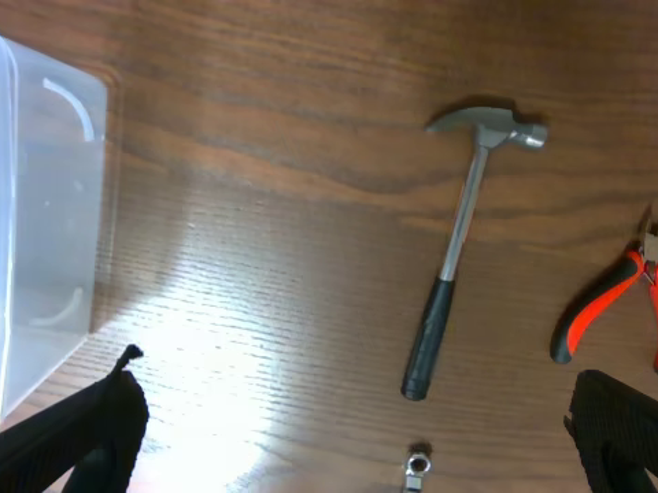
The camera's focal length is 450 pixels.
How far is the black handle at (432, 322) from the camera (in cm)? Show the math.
Real size ≈ 7.8 cm
Edge pixels: (412, 398), (444, 281)
Size in the image = √((444 − 412)² + (398 − 281)²) = 121 px
Depth = focal length × real size ÷ size in the image = 450 × 7.8 ÷ 121 = 29.0 cm
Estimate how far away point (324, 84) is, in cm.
25.0
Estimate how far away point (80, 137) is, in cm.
24.9
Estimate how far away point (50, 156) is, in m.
0.203
